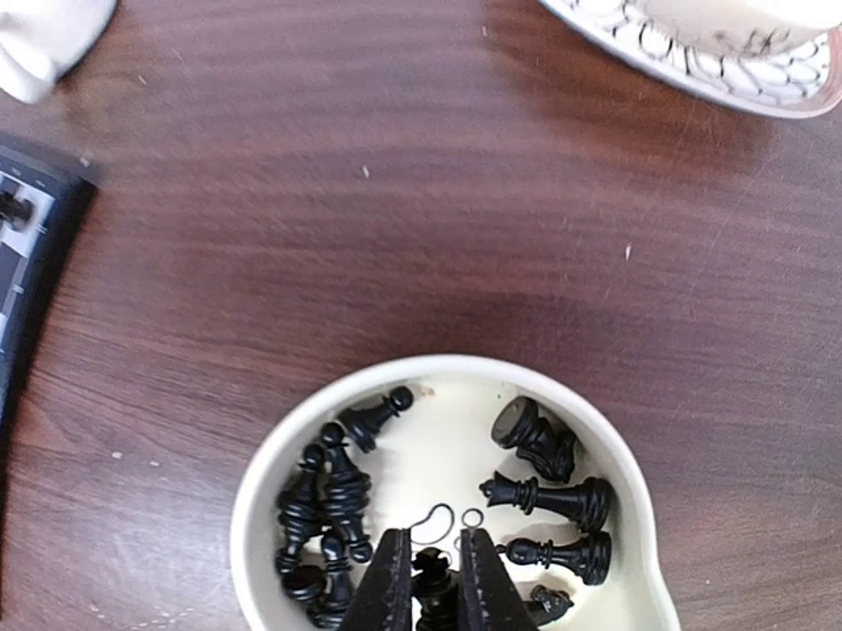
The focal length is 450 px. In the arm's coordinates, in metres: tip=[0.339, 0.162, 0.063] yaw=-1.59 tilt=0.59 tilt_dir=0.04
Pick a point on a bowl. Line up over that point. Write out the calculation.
Bowl: pixel (434, 456)
Where the gripper would land: (434, 551)
Offset right in the image ≈ -0.002 m
Offset up in the image ≈ 0.016 m
Image right, in the arm's axes = (cos(yaw), sin(yaw)) = (cos(-1.59), sin(-1.59)) = (-0.019, -1.000)
Image up, in the arm's axes = (-sin(yaw), cos(yaw)) = (1.000, -0.019)
Move = offset right × image right + offset up × image up = -0.002 × (-0.019, -1.000) + 0.016 × (1.000, -0.019) = (0.016, 0.002) m
Goal = tip + move = (0.339, 0.162) + (0.016, 0.002) = (0.355, 0.164) m
Length of the move = √(0.016² + 0.002²) = 0.016 m
Already lined up (within 0.02 m)? 0.016 < 0.02, so yes
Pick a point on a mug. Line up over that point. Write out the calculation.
Mug: pixel (724, 26)
Where the gripper would land: (434, 551)
Offset right in the image ≈ 0.117 m
Offset up in the image ≈ 0.166 m
Image right, in the arm's axes = (cos(yaw), sin(yaw)) = (cos(-1.59), sin(-1.59)) = (-0.019, -1.000)
Image up, in the arm's axes = (-sin(yaw), cos(yaw)) = (1.000, -0.019)
Move = offset right × image right + offset up × image up = 0.117 × (-0.019, -1.000) + 0.166 × (1.000, -0.019) = (0.164, -0.120) m
Goal = tip + move = (0.339, 0.162) + (0.164, -0.120) = (0.503, 0.042) m
Length of the move = √(0.164² + (-0.120)²) = 0.203 m
Already lined up (within 0.02 m)? 0.203 ≥ 0.02, so no
